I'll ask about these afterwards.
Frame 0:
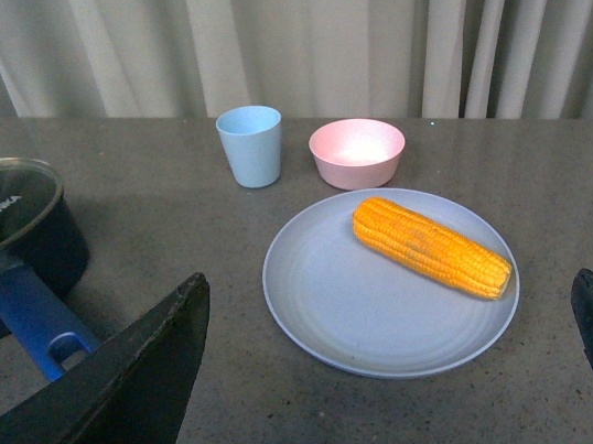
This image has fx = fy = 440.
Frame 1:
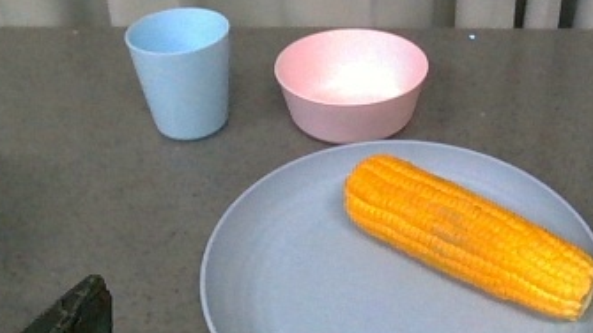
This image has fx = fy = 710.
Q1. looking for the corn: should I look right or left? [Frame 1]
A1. right

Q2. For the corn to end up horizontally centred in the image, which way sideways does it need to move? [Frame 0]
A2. left

